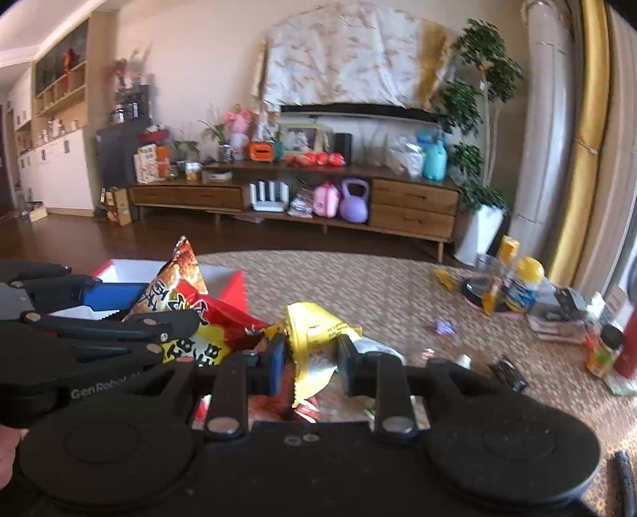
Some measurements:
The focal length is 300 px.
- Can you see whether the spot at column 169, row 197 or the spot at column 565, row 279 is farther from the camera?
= spot at column 169, row 197
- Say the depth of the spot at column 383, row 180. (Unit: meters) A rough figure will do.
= 1.6
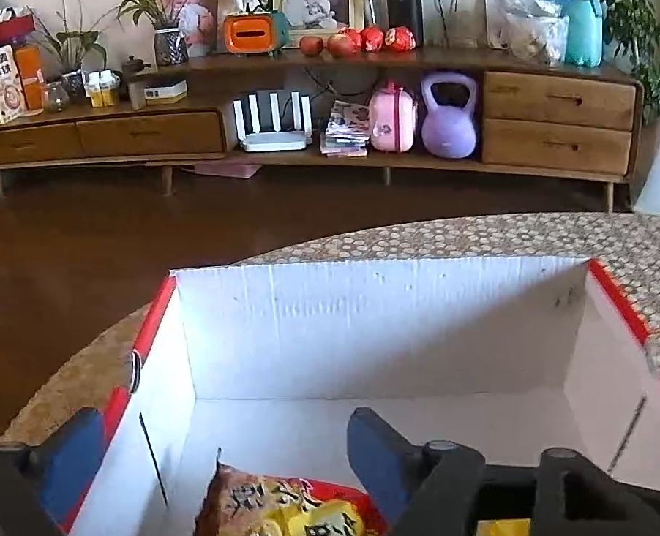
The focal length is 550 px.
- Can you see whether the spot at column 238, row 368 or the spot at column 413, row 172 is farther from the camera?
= spot at column 413, row 172
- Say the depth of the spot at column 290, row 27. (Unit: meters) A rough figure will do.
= 1.8
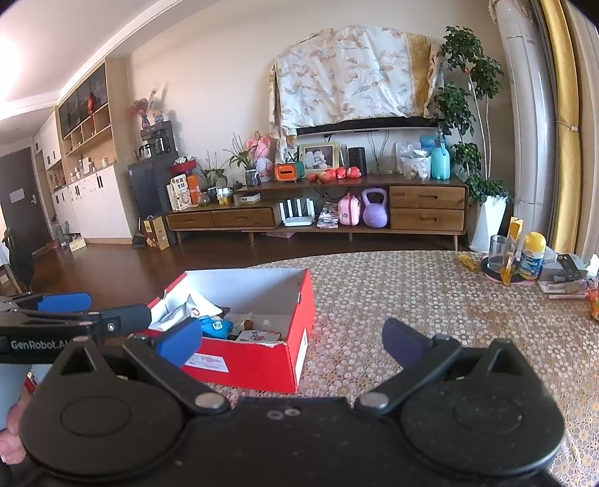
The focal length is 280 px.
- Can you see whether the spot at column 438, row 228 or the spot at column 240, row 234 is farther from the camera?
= spot at column 240, row 234
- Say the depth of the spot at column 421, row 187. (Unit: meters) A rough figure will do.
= 1.6
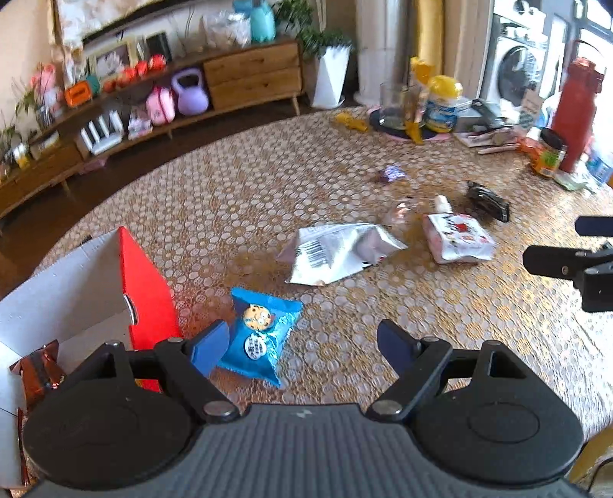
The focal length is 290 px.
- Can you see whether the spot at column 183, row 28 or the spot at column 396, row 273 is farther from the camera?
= spot at column 183, row 28
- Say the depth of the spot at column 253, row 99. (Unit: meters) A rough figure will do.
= 1.4
